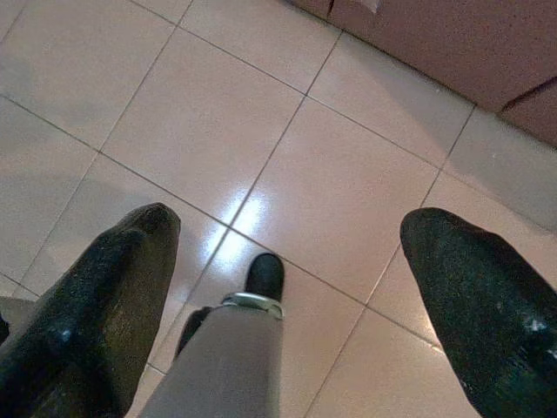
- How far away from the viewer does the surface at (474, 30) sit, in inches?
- 18.7 inches
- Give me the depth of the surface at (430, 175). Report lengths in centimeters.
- 66.0 centimeters
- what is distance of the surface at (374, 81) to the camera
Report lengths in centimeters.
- 68.5 centimeters
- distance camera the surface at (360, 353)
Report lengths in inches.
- 25.0 inches
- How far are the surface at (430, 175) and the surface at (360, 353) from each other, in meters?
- 0.360 meters
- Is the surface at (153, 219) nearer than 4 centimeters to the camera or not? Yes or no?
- no
